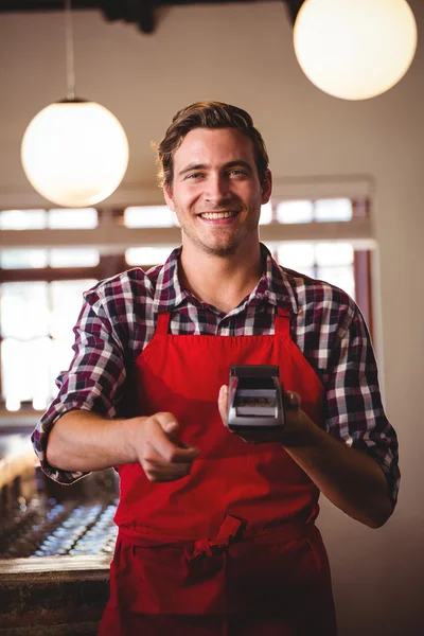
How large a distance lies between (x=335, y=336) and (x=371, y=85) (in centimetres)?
125

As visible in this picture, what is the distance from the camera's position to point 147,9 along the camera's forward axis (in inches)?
174

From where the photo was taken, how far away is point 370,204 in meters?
4.47

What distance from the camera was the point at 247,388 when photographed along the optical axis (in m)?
1.03

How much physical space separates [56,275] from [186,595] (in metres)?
3.91

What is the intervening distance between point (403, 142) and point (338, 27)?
245cm

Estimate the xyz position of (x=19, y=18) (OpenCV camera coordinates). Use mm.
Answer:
(-1242, -1933, 4559)

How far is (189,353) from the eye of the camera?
1400 mm

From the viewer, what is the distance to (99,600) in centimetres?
171

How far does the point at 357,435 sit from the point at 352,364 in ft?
0.45

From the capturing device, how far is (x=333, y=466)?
118 centimetres

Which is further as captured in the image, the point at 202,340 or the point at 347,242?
the point at 347,242

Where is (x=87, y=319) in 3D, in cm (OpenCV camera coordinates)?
(-25, 0, 140)

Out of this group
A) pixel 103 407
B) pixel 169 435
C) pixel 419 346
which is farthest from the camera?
pixel 419 346

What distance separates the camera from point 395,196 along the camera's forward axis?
4.44m

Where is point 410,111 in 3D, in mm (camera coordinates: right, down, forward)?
(1240, -1287, 4406)

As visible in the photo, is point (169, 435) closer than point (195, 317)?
Yes

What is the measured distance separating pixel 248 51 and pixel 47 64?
1.29 m

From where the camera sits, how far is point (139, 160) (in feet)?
14.7

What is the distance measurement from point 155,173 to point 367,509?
351 centimetres

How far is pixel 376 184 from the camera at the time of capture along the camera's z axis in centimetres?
445

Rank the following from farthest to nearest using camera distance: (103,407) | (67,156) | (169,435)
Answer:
(67,156) > (103,407) > (169,435)

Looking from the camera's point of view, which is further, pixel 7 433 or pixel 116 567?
pixel 7 433
